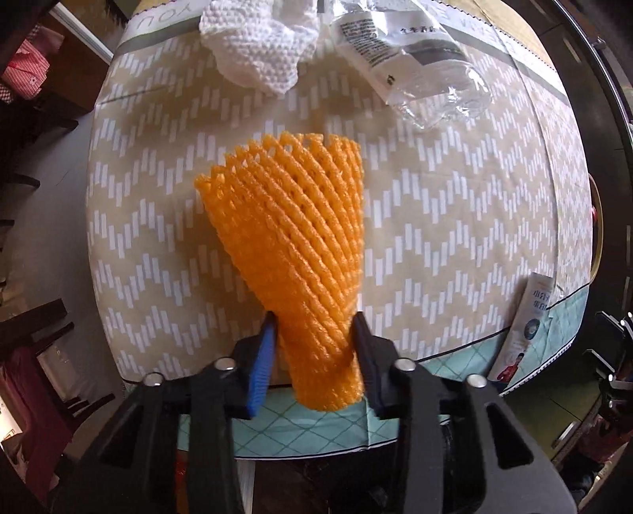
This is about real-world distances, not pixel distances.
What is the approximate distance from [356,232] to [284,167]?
41 mm

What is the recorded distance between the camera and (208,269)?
132 millimetres

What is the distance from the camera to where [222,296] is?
13.5 cm

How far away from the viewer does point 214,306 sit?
0.135 meters

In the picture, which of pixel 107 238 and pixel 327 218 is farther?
pixel 107 238

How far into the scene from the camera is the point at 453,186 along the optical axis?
0.458 feet

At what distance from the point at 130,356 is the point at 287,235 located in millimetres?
156

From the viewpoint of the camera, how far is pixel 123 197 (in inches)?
4.69

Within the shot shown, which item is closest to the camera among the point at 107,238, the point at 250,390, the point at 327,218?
the point at 250,390

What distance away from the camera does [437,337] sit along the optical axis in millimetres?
153

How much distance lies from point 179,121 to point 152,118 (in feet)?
0.074

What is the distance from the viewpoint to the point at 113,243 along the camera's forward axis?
12.1 centimetres

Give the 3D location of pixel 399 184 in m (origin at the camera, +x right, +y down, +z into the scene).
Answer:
(0.051, -0.045, 0.136)

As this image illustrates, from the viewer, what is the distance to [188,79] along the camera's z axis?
11.3 cm

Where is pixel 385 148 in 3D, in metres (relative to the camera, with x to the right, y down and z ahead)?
(0.043, -0.067, 0.132)

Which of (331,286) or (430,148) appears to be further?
(430,148)

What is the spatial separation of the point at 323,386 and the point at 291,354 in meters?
0.023

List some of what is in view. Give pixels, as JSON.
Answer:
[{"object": "foam net", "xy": [292, 253]}]
